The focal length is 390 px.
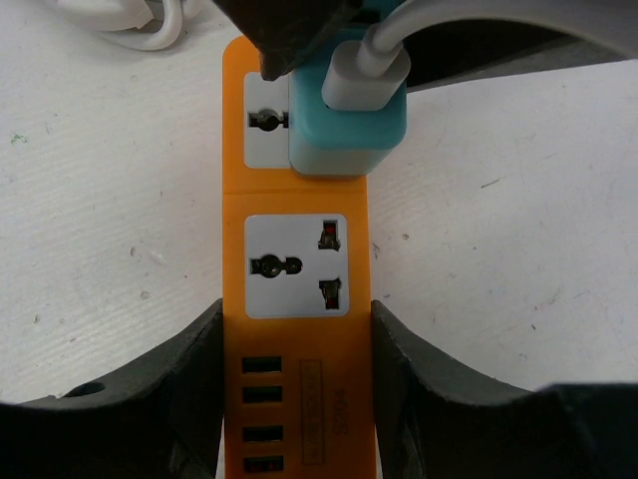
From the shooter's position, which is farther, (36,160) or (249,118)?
(36,160)

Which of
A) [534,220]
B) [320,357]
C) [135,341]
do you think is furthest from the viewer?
[534,220]

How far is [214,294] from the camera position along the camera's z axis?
0.159m

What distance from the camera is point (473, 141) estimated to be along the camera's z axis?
0.180 meters

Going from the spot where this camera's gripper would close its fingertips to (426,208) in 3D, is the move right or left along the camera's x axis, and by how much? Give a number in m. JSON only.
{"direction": "right", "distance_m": 0.053}

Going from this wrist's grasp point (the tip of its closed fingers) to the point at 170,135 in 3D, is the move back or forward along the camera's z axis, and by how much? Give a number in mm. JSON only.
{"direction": "forward", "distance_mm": 20}

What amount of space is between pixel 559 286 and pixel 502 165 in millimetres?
60

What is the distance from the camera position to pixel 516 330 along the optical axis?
6.55 inches

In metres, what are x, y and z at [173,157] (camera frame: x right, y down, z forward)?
(-0.065, -0.037, 0.167)

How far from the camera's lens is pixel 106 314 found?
15.4 centimetres

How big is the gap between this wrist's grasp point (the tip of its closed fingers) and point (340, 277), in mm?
31

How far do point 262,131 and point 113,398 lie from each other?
8.7cm

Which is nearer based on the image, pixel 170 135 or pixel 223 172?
pixel 223 172

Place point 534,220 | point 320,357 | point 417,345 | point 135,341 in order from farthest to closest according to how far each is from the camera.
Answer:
point 534,220
point 135,341
point 320,357
point 417,345

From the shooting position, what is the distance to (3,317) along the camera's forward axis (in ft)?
0.494

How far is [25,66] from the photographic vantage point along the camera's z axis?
0.553 feet

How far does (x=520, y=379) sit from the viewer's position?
163 mm

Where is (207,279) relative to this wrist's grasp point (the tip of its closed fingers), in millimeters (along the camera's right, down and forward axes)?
(-40, -9, 11)

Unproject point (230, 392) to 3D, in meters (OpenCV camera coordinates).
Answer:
(-0.030, 0.047, 0.120)

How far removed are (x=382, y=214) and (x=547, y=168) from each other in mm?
83

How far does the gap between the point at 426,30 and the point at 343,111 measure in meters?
0.022

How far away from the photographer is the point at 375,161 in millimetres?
99

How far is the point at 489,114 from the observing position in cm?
18.3

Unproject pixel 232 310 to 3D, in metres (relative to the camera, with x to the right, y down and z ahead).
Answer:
(-0.029, 0.021, 0.121)

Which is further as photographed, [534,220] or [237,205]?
[534,220]

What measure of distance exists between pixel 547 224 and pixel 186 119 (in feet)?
0.554

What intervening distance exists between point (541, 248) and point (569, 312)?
0.030m
